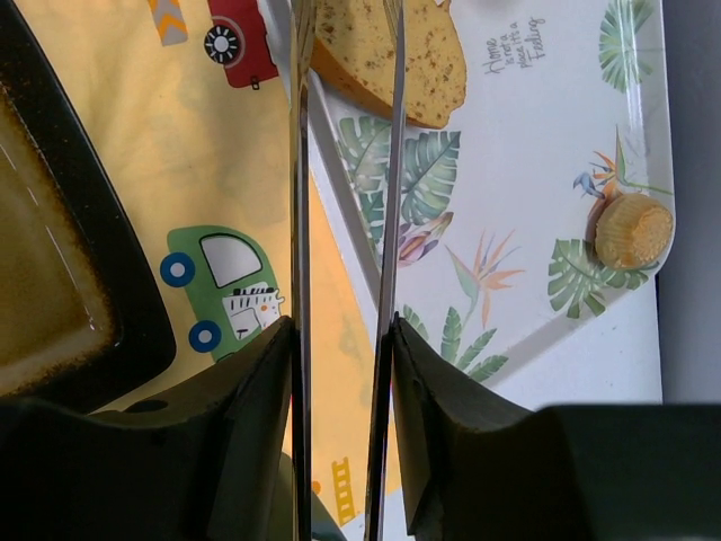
Operator: does the small muffin fall within 50 cm of gripper tips
A. No
B. Yes
Robot: B.
Operator: What lateral correction lines the TCP up with the leaf-print tray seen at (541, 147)?
A. 14 cm left
B. 14 cm right
Robot: B.
Operator: How far should the end effector advance along its axis to be level with the leaf-print tray?
A. 21 cm
B. 72 cm
C. 32 cm
D. 48 cm
Robot: A.
